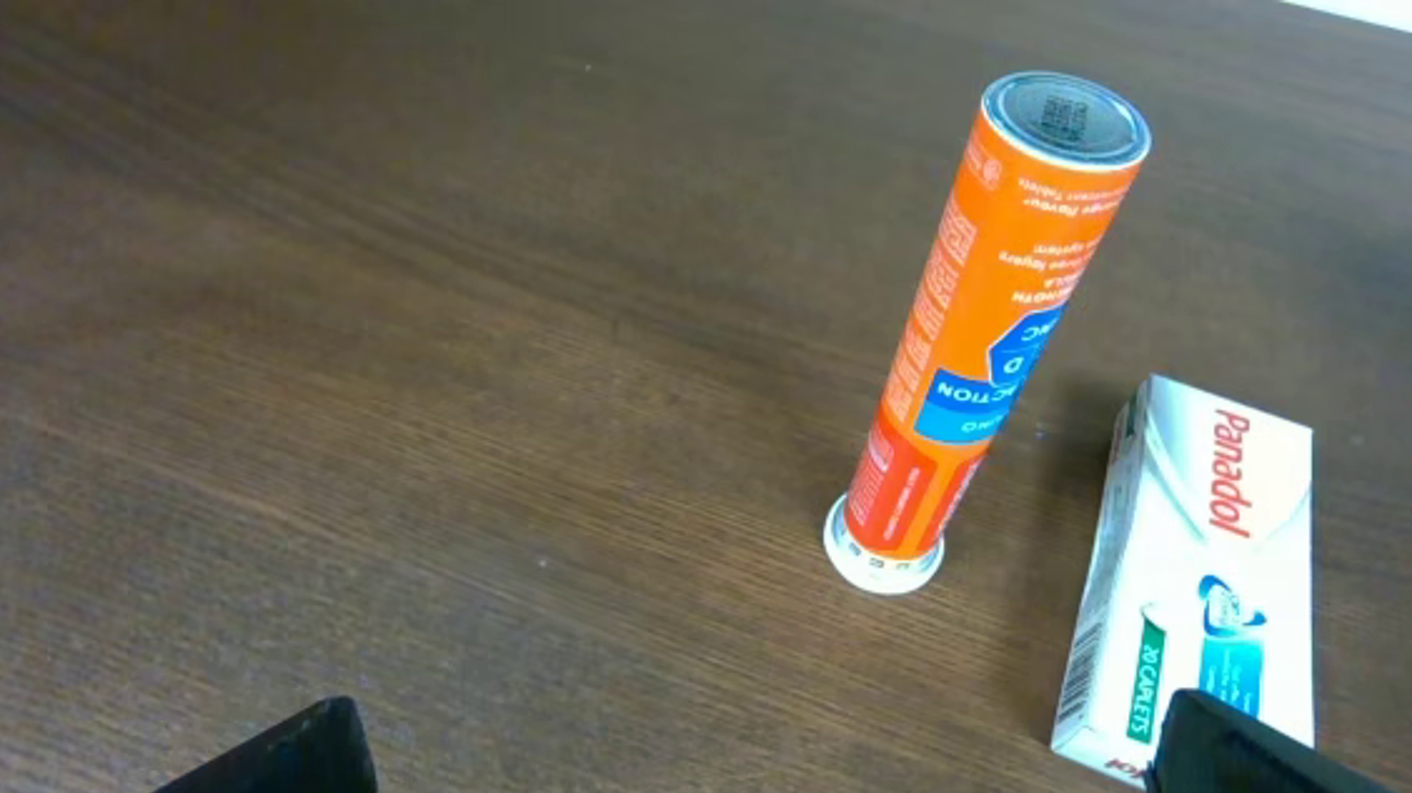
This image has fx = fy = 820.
Can you estimate how wide the orange tube actually is? Roughly is fine. Answer: approx. 1 inch
how far between the white-and-blue Panadol carton at pixel (1197, 601) and the orange tube at pixel (992, 316)
Roughly is fine. Answer: approx. 4 inches
closest to cam between the white-and-blue Panadol carton and the orange tube? Answer: the orange tube
